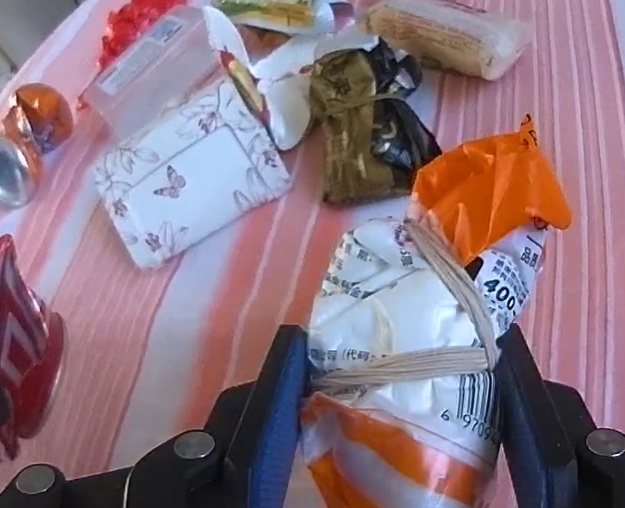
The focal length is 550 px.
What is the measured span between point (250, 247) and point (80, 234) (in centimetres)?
12.0

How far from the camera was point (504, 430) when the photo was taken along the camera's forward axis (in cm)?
9.8

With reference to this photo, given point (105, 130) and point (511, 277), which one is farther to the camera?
point (105, 130)

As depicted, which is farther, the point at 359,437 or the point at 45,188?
the point at 45,188

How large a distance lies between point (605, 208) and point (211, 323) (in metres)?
0.154

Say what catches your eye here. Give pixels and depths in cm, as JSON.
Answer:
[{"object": "orange-and-white snack bag", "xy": [427, 324], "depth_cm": 10.3}]

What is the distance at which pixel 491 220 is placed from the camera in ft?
0.371

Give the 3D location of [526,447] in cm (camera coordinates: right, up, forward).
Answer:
(3.5, -3.3, 8.2)

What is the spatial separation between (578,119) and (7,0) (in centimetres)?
155.6

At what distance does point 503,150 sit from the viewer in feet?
0.387

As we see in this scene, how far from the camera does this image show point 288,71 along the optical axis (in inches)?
10.96

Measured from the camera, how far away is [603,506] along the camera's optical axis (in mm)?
65

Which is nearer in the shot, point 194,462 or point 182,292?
point 194,462

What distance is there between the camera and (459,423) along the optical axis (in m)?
0.095

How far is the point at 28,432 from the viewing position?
216mm

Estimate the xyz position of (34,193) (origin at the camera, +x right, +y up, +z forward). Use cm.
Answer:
(-18.9, 3.6, 32.8)

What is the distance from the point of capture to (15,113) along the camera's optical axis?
30.7 cm

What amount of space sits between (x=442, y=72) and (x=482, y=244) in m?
0.141
